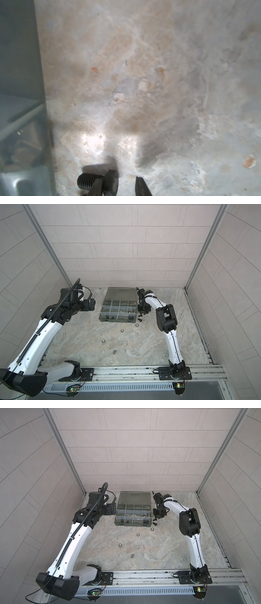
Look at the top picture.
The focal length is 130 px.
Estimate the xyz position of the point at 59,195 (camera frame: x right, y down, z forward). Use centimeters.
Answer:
(-7.1, 9.0, 11.4)

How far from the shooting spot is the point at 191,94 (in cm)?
8.2

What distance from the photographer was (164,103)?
0.275 feet

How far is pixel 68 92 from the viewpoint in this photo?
0.270 feet

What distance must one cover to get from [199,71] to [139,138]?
5.4 centimetres

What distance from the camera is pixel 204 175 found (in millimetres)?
102

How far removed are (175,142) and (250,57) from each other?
6.0 centimetres

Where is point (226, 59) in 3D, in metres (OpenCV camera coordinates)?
(0.050, -0.018, 0.076)

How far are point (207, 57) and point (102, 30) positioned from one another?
5.8 centimetres

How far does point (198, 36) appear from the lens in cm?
7.3

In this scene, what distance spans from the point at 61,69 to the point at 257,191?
168 mm

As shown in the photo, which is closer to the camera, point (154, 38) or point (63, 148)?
point (154, 38)

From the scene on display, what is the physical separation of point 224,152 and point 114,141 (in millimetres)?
78

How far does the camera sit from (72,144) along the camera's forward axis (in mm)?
95

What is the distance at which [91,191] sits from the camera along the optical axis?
6.8 cm

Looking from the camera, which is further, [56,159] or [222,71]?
[56,159]

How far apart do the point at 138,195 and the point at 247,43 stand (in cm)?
9.5

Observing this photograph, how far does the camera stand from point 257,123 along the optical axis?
0.09 m

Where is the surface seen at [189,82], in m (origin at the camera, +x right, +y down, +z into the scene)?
(0.034, -0.007, 0.080)

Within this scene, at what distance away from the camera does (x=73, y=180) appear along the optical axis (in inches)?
4.22

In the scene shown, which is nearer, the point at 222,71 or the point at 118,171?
the point at 222,71
